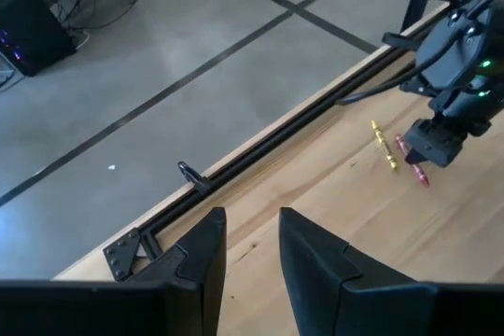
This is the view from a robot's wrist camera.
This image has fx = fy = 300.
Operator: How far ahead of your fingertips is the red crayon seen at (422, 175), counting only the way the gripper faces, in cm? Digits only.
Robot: 30.8
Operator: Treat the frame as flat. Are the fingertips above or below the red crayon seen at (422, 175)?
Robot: below
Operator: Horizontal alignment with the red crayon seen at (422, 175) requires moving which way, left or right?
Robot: right
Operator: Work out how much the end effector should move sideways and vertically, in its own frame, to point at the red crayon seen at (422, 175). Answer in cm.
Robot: 26.9 right, 9.9 down
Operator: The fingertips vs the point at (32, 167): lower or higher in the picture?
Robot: lower
